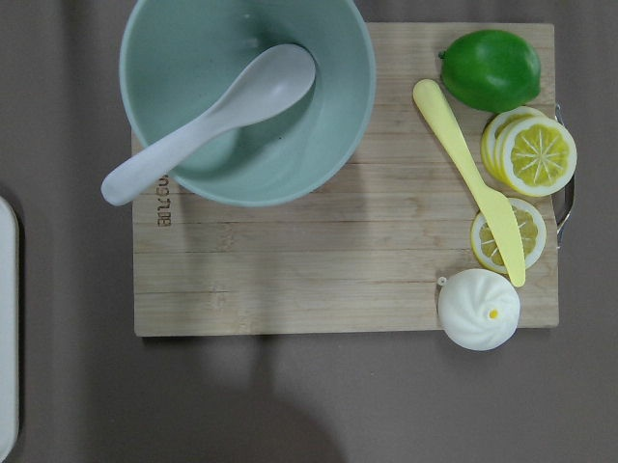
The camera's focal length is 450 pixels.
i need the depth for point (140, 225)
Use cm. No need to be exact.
34 cm
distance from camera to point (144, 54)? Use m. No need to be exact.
0.23 m
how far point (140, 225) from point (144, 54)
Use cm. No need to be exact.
14 cm
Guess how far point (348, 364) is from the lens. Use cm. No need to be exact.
36 cm
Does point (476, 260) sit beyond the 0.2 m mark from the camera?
yes
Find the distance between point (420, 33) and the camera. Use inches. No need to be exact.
13 in
